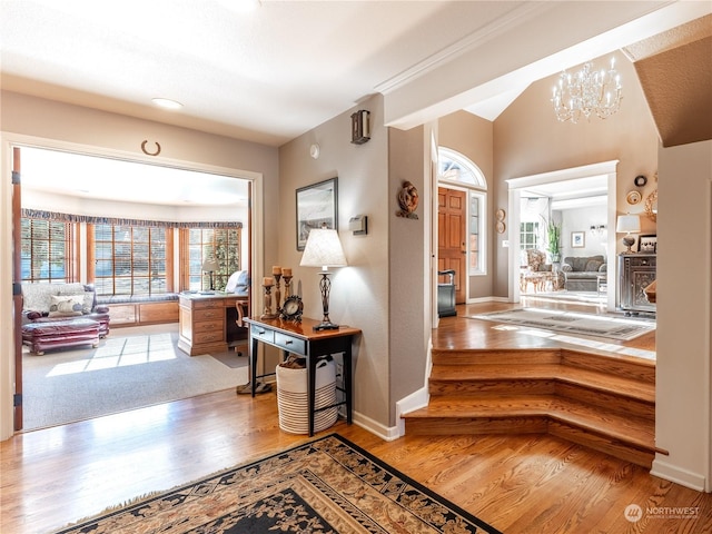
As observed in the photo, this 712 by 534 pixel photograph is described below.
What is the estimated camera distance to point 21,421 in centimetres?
276

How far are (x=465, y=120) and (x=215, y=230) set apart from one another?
586 cm

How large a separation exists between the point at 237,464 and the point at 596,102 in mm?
5781

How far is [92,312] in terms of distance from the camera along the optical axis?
6086 millimetres

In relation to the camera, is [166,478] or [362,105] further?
[362,105]

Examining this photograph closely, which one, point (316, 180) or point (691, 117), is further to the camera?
point (316, 180)

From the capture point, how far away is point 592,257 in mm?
10688

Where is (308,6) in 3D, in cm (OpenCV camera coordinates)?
(-23, -127, 174)

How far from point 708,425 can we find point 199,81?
373cm

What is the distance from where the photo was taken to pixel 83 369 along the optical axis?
170 inches

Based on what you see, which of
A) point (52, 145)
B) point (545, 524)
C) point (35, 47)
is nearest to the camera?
point (545, 524)

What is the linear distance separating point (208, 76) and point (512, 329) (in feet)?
12.6

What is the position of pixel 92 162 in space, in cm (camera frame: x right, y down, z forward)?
(-345, -136, 469)

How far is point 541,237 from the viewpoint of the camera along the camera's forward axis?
11.5m

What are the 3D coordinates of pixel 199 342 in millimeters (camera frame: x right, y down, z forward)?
(-2189, 1052, 5016)

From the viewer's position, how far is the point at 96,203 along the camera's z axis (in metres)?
7.36

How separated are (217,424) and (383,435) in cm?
132

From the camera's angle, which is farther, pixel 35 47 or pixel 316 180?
pixel 316 180

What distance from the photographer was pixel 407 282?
274cm

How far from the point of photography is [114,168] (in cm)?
502

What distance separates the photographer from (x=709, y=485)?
6.39 feet

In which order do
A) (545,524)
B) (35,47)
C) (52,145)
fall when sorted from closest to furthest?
(545,524) < (35,47) < (52,145)

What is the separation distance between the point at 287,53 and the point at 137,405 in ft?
10.4
